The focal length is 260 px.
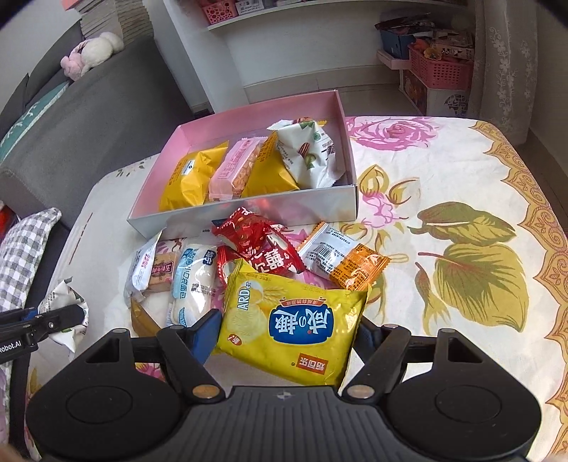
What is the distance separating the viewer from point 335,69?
95.7 centimetres

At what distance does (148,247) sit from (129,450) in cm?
25.5

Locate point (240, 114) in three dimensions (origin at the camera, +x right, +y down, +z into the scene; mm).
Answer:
(-68, -204, 352)

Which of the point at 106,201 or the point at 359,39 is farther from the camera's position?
the point at 359,39

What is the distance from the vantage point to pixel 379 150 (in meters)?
0.291

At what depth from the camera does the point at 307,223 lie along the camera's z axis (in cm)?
25.3

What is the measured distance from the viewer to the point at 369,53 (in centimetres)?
87.3

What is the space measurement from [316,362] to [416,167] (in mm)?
253

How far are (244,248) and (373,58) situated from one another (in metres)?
1.169

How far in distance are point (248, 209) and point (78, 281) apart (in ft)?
1.000

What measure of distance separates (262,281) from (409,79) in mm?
1079

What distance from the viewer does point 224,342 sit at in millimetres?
122

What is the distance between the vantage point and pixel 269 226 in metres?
0.223

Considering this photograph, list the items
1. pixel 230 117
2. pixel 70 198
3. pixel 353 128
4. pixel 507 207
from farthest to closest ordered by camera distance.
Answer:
pixel 70 198 → pixel 230 117 → pixel 353 128 → pixel 507 207

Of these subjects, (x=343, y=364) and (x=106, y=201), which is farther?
(x=106, y=201)

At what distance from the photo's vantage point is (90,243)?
347 millimetres

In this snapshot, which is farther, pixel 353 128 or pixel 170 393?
pixel 353 128

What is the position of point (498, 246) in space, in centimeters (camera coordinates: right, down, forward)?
(20.6, -0.5, 19.3)

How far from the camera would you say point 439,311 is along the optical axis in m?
0.183

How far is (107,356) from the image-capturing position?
0.226 feet

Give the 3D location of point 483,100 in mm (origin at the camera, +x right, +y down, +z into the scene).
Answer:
(573, -437, 503)

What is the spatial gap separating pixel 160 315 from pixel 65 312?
0.103 meters

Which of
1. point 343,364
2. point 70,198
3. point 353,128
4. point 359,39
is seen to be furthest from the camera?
point 359,39
